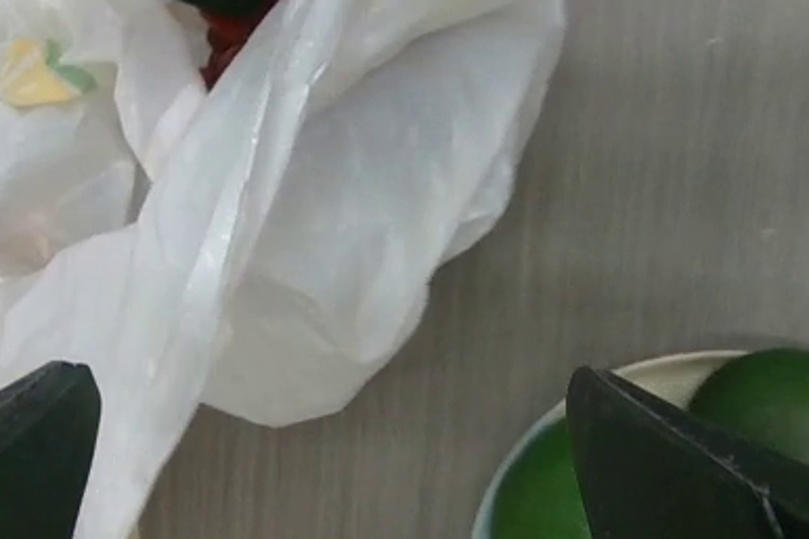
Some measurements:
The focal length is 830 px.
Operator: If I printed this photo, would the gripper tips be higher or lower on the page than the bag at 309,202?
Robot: Lower
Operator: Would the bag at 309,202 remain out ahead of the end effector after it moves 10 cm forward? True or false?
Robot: False
